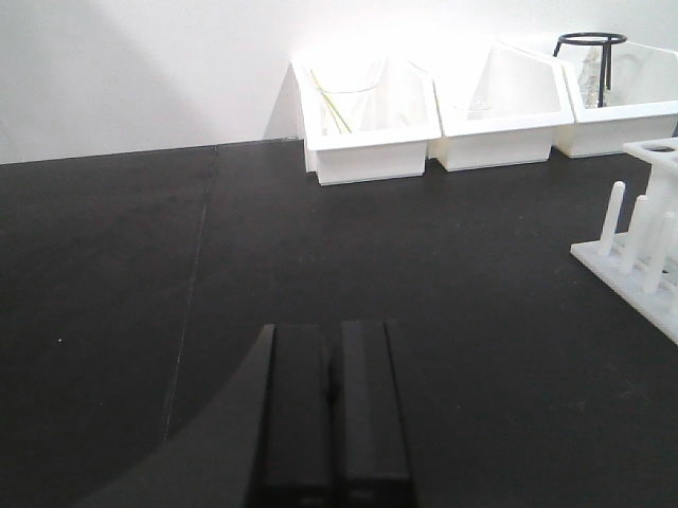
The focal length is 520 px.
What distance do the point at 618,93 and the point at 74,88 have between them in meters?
0.766

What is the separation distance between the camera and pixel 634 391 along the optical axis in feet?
1.043

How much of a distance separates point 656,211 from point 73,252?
51.8 cm

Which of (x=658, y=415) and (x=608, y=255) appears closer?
(x=658, y=415)

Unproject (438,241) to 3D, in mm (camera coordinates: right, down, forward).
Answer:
(105, 12, 491)

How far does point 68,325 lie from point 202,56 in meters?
0.458

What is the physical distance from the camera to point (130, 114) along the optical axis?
76.1 cm

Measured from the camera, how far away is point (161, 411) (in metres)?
0.327

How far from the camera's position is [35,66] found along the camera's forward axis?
713mm

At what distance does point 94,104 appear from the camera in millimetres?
747

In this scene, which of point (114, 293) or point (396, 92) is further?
point (396, 92)

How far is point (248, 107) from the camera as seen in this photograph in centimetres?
77.8

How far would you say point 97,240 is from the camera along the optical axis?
53.7 cm

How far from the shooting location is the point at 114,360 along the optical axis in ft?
1.223

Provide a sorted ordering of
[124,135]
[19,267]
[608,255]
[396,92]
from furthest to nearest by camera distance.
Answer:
[124,135] → [396,92] → [19,267] → [608,255]

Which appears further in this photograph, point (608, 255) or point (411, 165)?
point (411, 165)

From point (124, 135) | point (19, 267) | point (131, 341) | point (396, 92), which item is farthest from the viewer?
point (124, 135)

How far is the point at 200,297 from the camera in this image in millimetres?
435

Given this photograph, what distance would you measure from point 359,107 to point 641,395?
1.847 ft

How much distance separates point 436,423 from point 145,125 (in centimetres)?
76.9

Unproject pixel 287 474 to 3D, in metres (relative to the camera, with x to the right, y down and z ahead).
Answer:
(-0.006, 0.035, 0.074)

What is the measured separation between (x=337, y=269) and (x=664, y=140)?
284 mm

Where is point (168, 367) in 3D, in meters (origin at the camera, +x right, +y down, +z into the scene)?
(-0.111, 0.097, 0.363)
